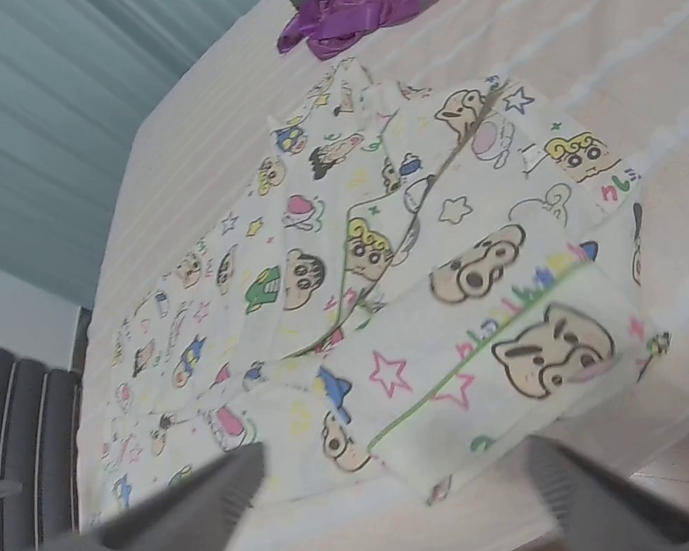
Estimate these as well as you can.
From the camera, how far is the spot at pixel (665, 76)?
168 millimeters or so.
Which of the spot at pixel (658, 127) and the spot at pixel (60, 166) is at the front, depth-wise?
The closer one is the spot at pixel (658, 127).
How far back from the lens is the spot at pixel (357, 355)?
Its depth is about 202 millimeters.
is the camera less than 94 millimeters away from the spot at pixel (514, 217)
no
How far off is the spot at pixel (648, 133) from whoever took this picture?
Looks like 166 millimeters.
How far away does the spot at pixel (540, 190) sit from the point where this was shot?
Roughly 200 millimeters from the viewpoint.
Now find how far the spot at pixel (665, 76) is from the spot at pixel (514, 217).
About 154 millimeters.
